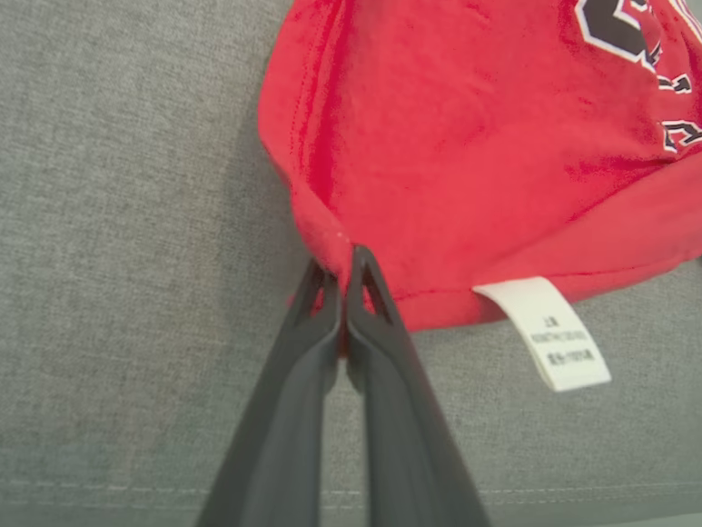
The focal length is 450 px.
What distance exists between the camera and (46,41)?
0.117m

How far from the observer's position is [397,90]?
0.166 m

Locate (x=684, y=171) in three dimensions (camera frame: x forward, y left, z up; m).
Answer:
(0.243, -0.181, 0.050)

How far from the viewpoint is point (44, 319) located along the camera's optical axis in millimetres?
111

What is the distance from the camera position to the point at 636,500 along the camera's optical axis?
0.687 feet

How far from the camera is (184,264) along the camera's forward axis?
12.8 centimetres

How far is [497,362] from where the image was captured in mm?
179

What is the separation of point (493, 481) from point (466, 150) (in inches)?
5.03

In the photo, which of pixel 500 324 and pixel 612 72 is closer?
pixel 500 324

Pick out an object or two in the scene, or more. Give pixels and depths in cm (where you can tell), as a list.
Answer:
- white care label (554, 335)
- cloth (457, 104): 18.0 cm

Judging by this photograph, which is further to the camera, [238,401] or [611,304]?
[611,304]

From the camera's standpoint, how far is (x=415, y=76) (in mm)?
171

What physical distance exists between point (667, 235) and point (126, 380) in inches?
9.74

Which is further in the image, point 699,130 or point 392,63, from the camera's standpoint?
point 699,130

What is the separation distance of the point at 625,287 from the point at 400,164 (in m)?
0.134

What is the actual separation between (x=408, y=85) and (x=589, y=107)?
107 millimetres

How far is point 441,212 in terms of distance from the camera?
17.0 centimetres

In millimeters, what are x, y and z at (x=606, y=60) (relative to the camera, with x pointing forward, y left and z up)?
(218, -127, 101)
